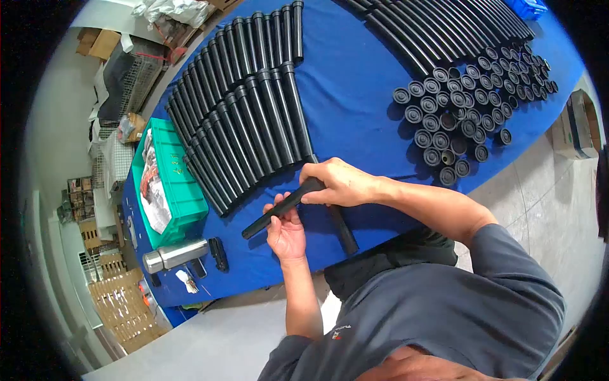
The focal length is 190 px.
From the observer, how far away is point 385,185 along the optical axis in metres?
0.297

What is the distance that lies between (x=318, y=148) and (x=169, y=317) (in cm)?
155.3

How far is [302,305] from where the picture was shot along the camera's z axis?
38.6 centimetres

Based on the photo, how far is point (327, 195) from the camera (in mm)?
319

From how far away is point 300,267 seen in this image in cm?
40.7

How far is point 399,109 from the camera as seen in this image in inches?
13.64

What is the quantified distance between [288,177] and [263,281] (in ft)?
1.053

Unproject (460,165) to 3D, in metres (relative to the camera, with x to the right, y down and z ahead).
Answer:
(0.269, -0.052, 0.285)

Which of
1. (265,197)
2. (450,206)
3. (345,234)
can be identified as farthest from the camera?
(265,197)

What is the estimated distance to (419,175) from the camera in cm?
34.0

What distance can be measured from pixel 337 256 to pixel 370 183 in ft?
0.668

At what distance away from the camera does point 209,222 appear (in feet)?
1.801

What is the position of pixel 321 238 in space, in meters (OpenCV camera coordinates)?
(0.013, 0.100, 0.419)

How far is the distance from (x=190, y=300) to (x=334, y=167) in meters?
0.963

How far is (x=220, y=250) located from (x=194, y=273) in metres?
0.250

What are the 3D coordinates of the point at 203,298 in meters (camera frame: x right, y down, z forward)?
(-0.486, 0.456, 0.651)

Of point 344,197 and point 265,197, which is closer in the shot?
point 344,197

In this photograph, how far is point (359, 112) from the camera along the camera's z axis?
373 millimetres

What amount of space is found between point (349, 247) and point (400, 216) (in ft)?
0.409

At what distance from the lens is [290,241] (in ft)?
1.344

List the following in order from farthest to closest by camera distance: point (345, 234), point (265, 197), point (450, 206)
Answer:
point (265, 197), point (345, 234), point (450, 206)

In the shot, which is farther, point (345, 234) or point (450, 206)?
point (345, 234)
